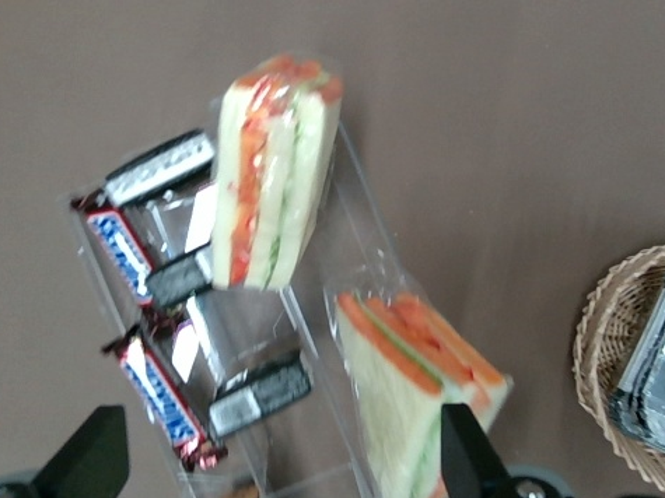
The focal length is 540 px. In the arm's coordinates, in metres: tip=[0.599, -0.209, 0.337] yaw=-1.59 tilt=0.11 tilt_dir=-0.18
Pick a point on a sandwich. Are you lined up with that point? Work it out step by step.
Sandwich: at (410, 364)
Where the gripper would land: (308, 274)
Offset right in the picture ≈ 0.056 m
Offset up in the picture ≈ -0.023 m
Picture right, in the arm's axes = (cos(yaw), sin(yaw)) = (cos(-1.59), sin(-1.59)) = (-0.019, -1.000)
Picture up, in the arm's axes = (-sin(yaw), cos(yaw)) = (1.000, -0.019)
Move = offset right * picture right + offset up * picture up = 0.056 * (-0.019, -1.000) + (-0.023) * (1.000, -0.019) = (-0.024, -0.056) m
New position = tip + move = (0.599, -0.209) + (-0.024, -0.056) = (0.575, -0.265) m
Length of the move = sqrt((-0.024)^2 + (-0.056)^2) = 0.061 m
Lined up (within 0.02 m)? 0.061 >= 0.02, so no
